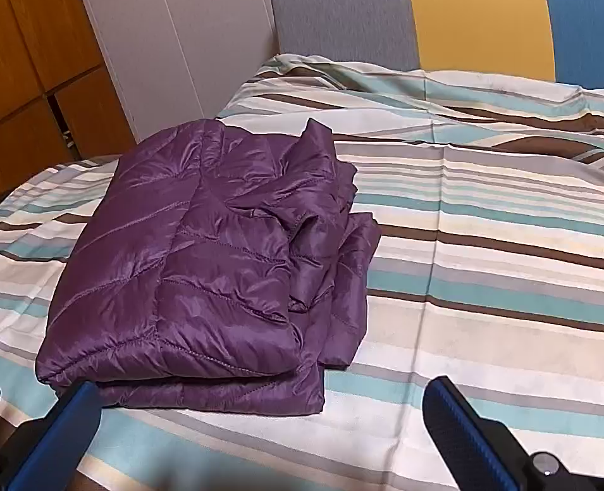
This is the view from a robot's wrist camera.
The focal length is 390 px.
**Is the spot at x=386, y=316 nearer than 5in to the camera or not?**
no

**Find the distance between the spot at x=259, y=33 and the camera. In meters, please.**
1.239m

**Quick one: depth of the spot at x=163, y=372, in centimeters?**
22.5cm

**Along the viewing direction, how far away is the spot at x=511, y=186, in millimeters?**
418mm

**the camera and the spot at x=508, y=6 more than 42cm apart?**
yes

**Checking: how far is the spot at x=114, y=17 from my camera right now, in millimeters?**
1296mm

